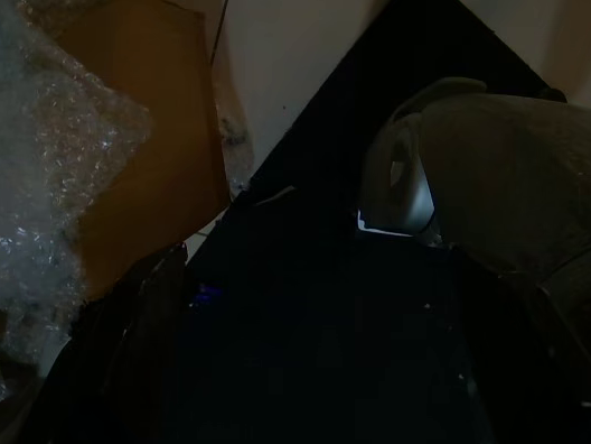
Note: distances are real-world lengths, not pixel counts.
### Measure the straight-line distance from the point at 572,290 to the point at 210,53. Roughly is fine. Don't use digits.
Fifty-two centimetres

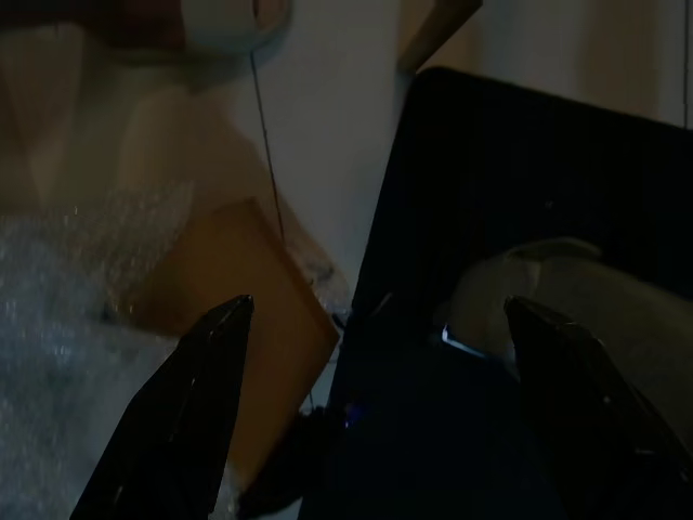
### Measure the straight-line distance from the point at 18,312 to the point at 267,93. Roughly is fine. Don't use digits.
Forty-six centimetres

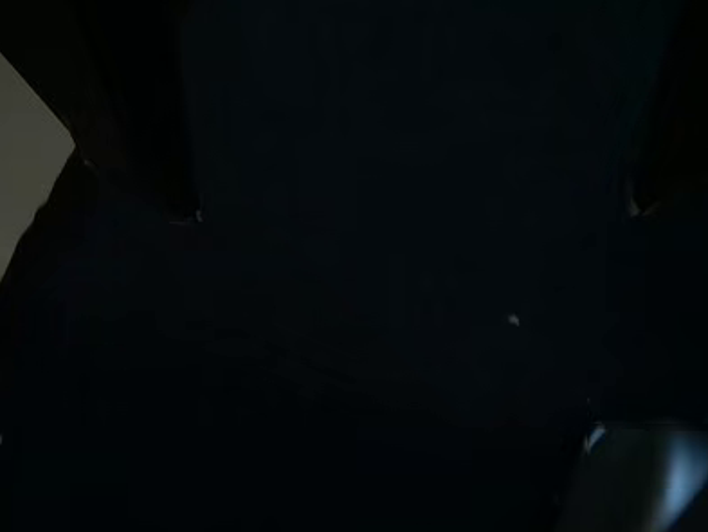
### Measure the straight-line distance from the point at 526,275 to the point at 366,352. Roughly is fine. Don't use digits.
Sixteen centimetres

